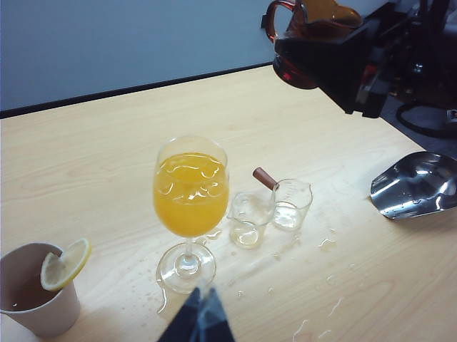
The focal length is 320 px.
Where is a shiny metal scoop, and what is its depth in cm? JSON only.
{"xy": [418, 187], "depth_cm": 57.1}
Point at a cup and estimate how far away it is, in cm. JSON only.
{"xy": [293, 194], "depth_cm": 55.3}
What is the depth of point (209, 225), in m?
0.315
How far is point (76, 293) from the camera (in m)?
0.397
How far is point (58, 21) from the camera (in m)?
1.563
